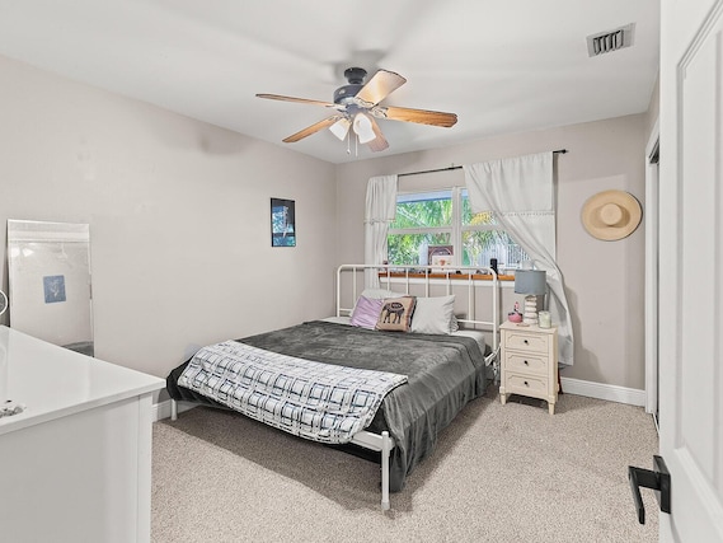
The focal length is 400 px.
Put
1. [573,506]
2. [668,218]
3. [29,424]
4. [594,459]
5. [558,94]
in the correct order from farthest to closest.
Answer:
[558,94] > [594,459] > [573,506] > [29,424] > [668,218]

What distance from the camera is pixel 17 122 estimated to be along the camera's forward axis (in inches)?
98.8

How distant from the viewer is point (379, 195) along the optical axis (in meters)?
4.66

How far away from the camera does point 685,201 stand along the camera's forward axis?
2.05 feet

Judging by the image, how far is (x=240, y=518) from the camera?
201 cm

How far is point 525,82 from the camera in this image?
2738 mm

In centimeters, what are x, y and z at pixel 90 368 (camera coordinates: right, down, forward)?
(-89, 32, 133)

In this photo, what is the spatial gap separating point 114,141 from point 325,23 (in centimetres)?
188

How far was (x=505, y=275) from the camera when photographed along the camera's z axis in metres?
3.90

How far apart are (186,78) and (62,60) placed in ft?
2.26

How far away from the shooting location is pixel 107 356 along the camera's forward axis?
2.92 metres

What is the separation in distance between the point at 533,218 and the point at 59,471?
3.76m

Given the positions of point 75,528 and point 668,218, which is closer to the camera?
point 668,218

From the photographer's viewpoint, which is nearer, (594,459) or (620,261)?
(594,459)

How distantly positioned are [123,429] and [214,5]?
6.33 feet

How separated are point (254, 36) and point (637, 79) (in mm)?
2535

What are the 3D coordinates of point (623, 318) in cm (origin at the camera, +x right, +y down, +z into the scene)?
(230, 41, 340)

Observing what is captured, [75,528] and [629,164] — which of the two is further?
[629,164]

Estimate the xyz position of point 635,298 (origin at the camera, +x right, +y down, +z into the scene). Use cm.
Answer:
(237, 23, 334)

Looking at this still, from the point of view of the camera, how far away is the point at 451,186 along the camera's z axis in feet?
13.8

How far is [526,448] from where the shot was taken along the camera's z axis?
265 centimetres

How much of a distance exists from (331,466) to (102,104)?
116 inches

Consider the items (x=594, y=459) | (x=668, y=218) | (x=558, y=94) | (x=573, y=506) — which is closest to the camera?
(x=668, y=218)
